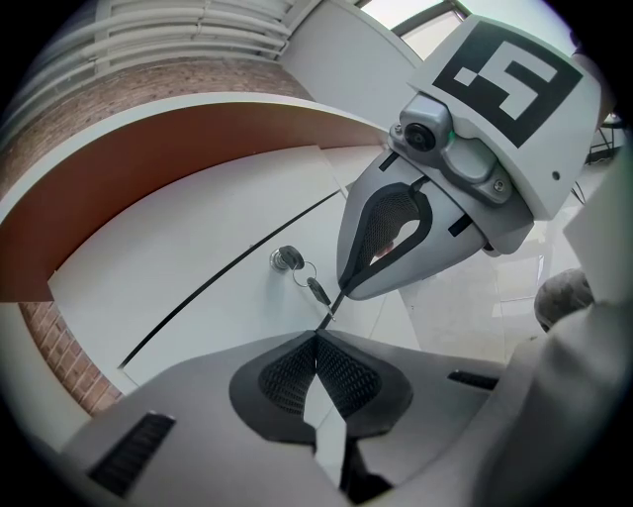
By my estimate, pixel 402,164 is 86 millimeters from the camera.
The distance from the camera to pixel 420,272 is 79 millimeters.
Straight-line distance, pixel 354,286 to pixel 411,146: 102 millimeters.
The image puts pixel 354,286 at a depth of 111 millimeters.
